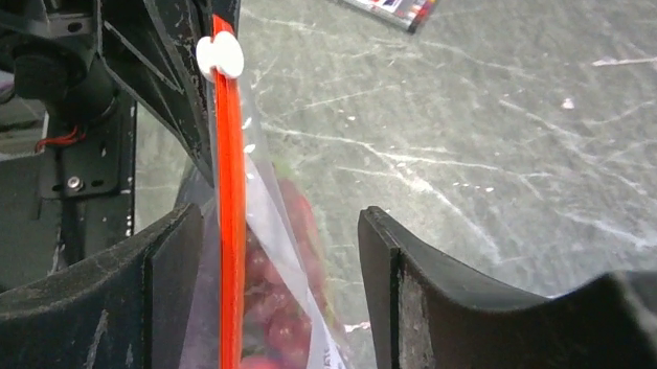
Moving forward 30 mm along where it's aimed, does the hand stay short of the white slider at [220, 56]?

yes

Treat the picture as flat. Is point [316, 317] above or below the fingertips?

below

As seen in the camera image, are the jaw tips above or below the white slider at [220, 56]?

below

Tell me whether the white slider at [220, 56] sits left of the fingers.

yes

